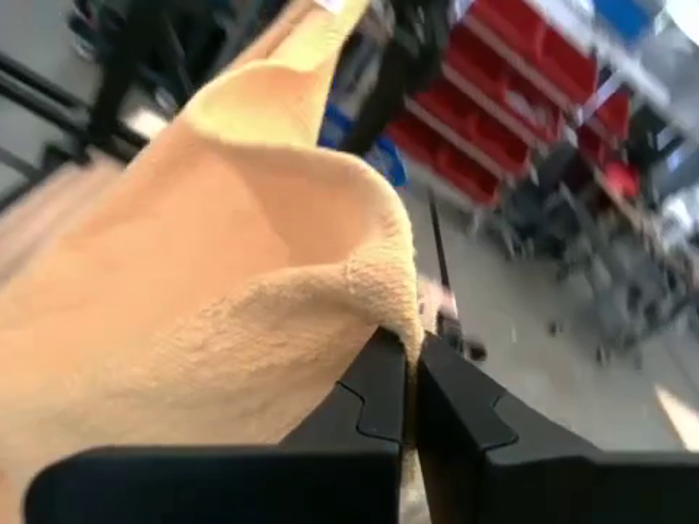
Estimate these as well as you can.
Give the depth of the surface at 653,90 relative to the camera. Use metres. 3.36 m
Give the 3D distance separating the surface at 653,90 and the surface at 538,259. Use metres. 1.63 m
In this image, is the surface at 109,470 over 0.07 m away from the camera? no
Please identify which of the surface at 482,261 and the surface at 124,70 is nearest the camera. the surface at 124,70
